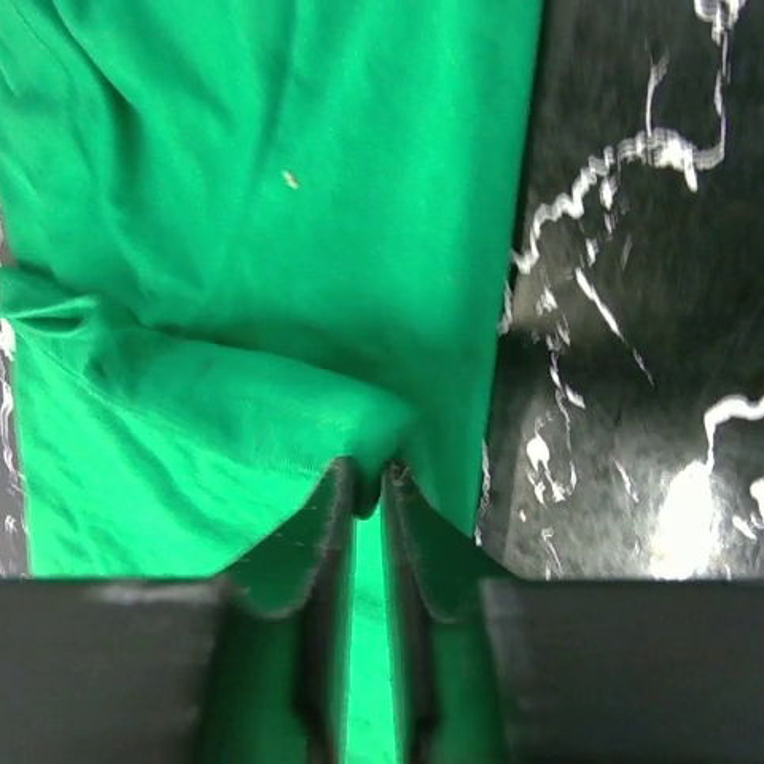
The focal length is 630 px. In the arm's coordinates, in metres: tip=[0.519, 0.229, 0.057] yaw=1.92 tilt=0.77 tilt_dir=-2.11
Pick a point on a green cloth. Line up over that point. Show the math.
Green cloth: pixel (260, 194)
Going straight down, the gripper lands at: (387, 456)
Error right in the image ≈ -0.052 m
Error up in the image ≈ 0.064 m
Image right, in the arm's axes = (cos(yaw), sin(yaw)) = (cos(1.92), sin(1.92)) = (-0.342, 0.940)
Image up, in the arm's axes = (-sin(yaw), cos(yaw)) = (-0.940, -0.342)
Move = error right × image right + error up × image up = -0.052 × (-0.342, 0.940) + 0.064 × (-0.940, -0.342) = (-0.042, -0.071) m
New position = tip + move = (0.519, 0.229) + (-0.042, -0.071) = (0.477, 0.158) m
Length of the move = √((-0.042)² + (-0.071)²) = 0.082 m
Lined up to begin with (within 0.02 m)? 0.082 ≥ 0.02, so no
